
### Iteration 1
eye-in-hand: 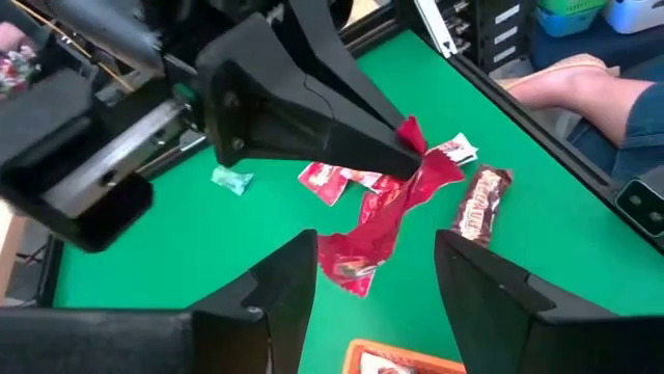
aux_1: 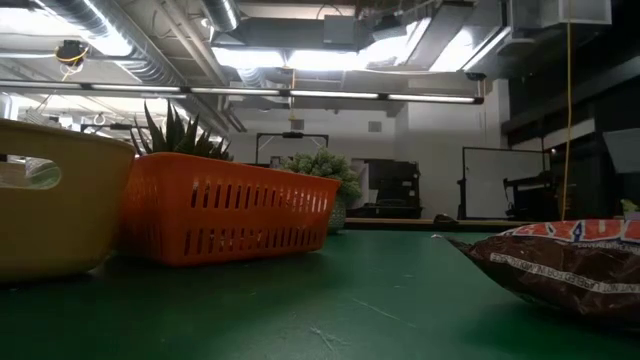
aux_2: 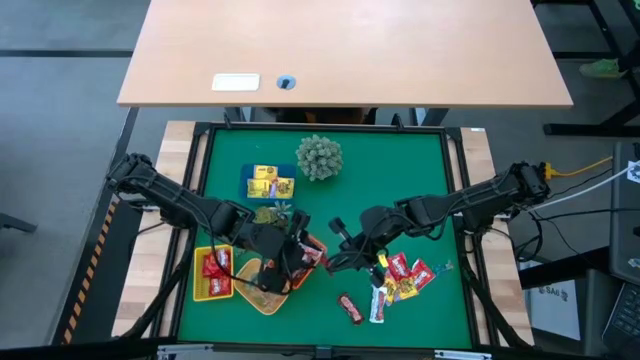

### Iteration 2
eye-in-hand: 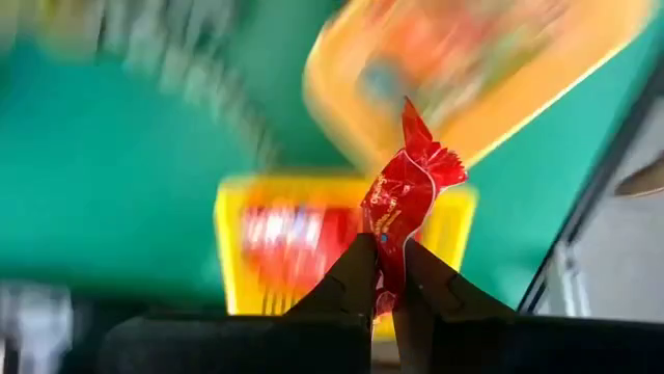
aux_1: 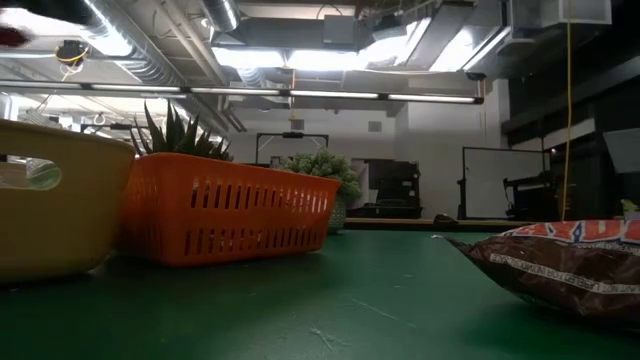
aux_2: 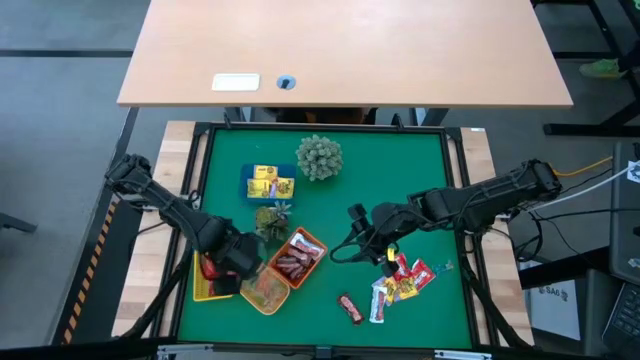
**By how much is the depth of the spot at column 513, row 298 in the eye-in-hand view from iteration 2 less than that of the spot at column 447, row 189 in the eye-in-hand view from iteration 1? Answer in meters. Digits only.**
0.073

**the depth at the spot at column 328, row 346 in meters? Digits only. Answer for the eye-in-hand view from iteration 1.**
0.343

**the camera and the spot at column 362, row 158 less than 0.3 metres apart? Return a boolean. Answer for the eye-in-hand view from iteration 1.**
true

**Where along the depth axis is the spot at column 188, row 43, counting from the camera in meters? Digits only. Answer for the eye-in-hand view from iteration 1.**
0.114

